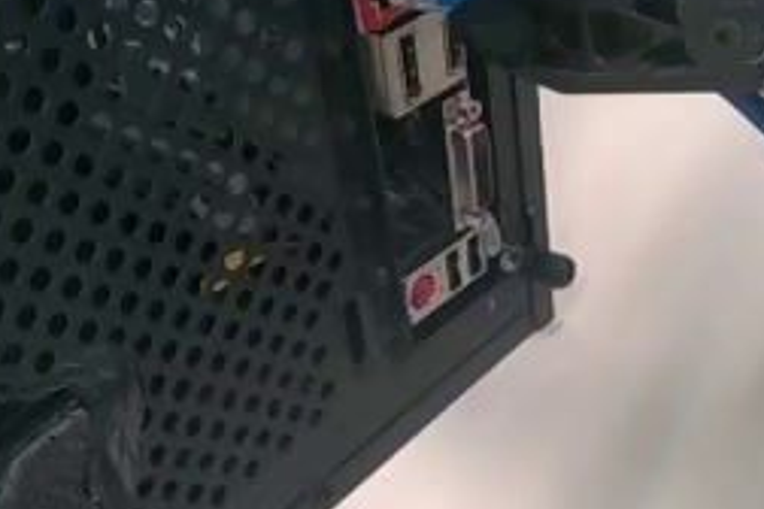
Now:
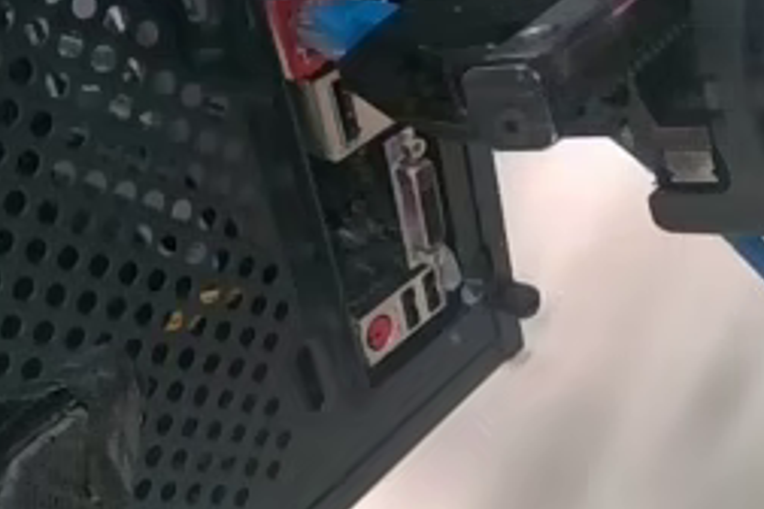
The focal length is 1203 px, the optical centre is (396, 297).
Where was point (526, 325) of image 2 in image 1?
[557, 296]
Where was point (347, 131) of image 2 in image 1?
[408, 89]
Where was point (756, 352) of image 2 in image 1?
out of view
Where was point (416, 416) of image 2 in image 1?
[451, 378]
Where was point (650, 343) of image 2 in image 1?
[679, 321]
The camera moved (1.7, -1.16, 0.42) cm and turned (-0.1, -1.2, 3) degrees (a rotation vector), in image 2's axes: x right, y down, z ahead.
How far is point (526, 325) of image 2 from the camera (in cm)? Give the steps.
Match in image 1: (557, 296)
Lens distortion: small
With the camera's turn undone = (557, 296) rotated by (0.1, 1.2, -3) degrees = (582, 285)
Parallax in x = 582 - 526 = 56 px
Pixels from centre = 582 - 396 = 186 px
Depth = (focal length * move right - pixels from centre * move ahead) / parallax = (1203 * 1.7 - 186 * 0.42) / 56 = (2045.1 - 78.12) / 56 = 1966.98 / 56 = 35.1 cm
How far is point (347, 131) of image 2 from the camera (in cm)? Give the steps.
Match in image 1: (408, 89)
Lens distortion: small
With the camera's turn undone = (408, 89) rotated by (0.1, 1.2, -3) degrees = (422, 86)
Parallax in x = 422 - 347 = 75 px
Pixels from centre = 422 - 396 = 26 px
Depth = (focal length * move right - pixels from centre * move ahead) / parallax = (1203 * 1.7 - 26 * 0.42) / 75 = (2045.1 - 10.92) / 75 = 2034.18 / 75 = 27.1 cm
